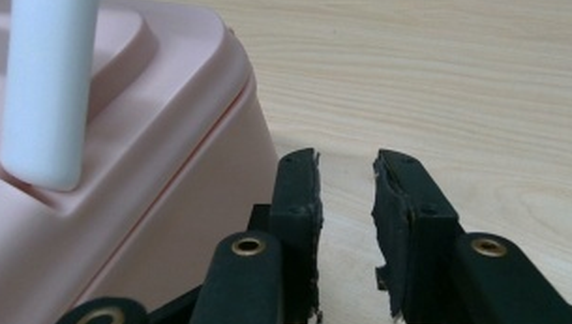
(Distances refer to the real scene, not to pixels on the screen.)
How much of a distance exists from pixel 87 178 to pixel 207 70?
50mm

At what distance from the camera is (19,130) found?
0.347ft

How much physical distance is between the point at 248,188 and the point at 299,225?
0.089 meters

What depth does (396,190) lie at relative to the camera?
84 mm

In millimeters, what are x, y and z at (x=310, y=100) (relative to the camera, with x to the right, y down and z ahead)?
(20, -49, 320)

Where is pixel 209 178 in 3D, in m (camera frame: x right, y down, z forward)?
(-0.025, 0.006, 0.138)

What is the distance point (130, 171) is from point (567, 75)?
0.298 meters

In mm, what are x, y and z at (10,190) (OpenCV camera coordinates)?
(-70, 7, 108)

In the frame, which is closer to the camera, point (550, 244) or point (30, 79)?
point (30, 79)

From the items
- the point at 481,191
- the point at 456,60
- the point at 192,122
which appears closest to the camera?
the point at 192,122

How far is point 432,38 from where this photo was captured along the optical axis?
13.21 inches

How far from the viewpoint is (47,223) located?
0.106 metres

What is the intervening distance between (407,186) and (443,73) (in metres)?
0.253

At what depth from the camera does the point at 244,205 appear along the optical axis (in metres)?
0.165

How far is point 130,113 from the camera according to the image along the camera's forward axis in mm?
128

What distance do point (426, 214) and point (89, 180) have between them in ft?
0.292

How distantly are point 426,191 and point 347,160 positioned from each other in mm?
193

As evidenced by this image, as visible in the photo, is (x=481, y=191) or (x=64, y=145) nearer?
(x=64, y=145)

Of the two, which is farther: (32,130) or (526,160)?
(526,160)

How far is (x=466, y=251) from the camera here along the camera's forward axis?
0.067 metres

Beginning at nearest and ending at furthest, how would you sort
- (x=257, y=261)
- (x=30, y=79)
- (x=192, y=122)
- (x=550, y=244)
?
1. (x=257, y=261)
2. (x=30, y=79)
3. (x=192, y=122)
4. (x=550, y=244)

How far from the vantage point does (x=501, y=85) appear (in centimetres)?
28.5

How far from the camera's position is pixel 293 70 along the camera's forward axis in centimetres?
34.8
